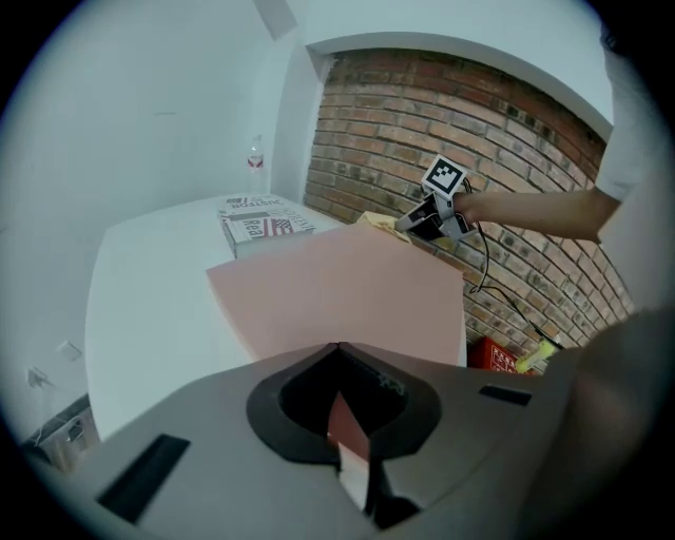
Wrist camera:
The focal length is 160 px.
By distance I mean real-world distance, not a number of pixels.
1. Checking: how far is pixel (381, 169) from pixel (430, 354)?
Roughly 62 centimetres in a straight line.
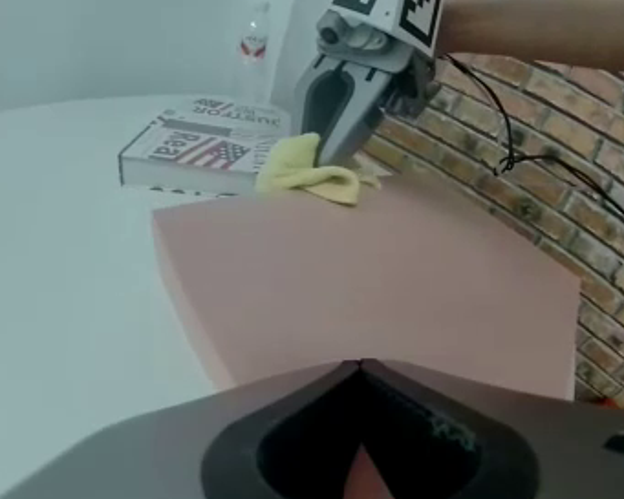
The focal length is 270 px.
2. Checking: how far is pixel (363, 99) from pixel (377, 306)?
Roughly 17 centimetres in a straight line.
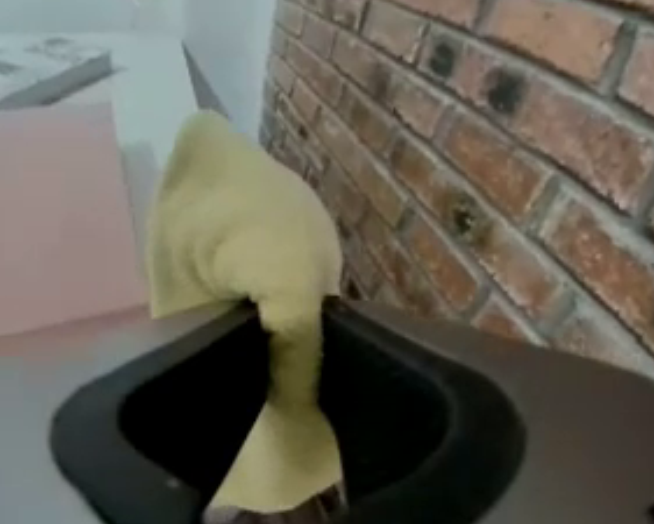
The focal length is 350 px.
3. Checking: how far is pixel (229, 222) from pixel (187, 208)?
Roughly 2 centimetres in a straight line.
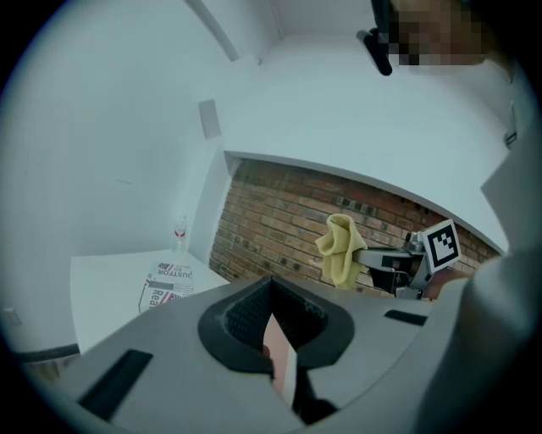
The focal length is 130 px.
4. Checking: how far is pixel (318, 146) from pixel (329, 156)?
Roughly 7 centimetres in a straight line.
